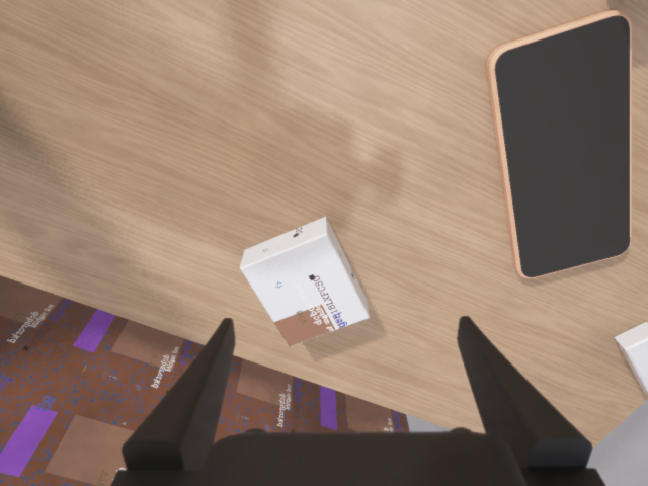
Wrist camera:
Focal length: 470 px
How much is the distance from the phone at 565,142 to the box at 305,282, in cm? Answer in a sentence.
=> From the phone at 565,142 to the box at 305,282 it is 16.1 centimeters.
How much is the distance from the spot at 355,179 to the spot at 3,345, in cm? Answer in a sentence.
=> From the spot at 355,179 to the spot at 3,345 it is 43.9 centimeters.
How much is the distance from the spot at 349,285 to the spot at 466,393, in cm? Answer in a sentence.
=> From the spot at 349,285 to the spot at 466,393 it is 14.6 centimeters.
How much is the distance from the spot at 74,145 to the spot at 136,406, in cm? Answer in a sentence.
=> From the spot at 74,145 to the spot at 136,406 it is 34.1 centimeters.
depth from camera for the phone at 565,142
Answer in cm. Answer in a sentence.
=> The distance from the camera to the phone at 565,142 is 25.2 centimeters.
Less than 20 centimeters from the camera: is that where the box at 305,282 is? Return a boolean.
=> False
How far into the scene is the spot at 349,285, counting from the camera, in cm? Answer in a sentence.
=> As far as I can tell, the spot at 349,285 is 27.5 centimeters from the camera.
